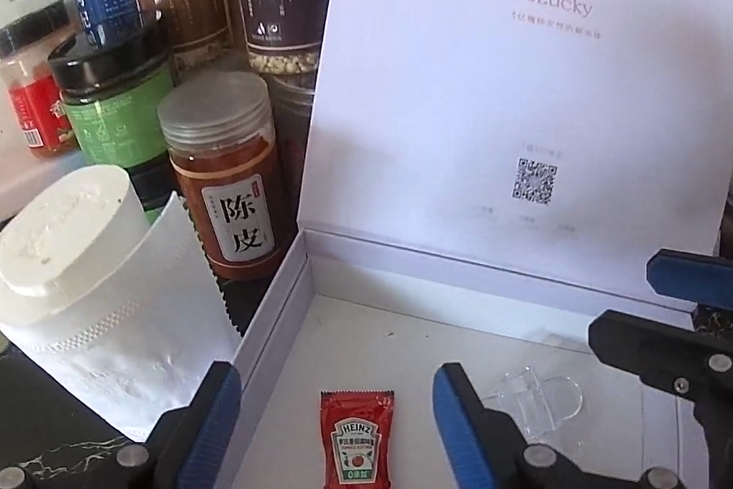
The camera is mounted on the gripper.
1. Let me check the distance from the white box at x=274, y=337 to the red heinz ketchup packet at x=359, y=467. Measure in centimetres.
around 7.6cm
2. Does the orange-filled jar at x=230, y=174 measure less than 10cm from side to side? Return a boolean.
true
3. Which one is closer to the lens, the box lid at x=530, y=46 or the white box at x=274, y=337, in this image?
the box lid
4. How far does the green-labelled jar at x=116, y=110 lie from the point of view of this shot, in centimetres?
around 19.9cm
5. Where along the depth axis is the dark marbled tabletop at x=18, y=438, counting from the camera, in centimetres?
around 20.0cm
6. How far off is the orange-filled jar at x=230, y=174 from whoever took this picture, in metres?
around 0.214m
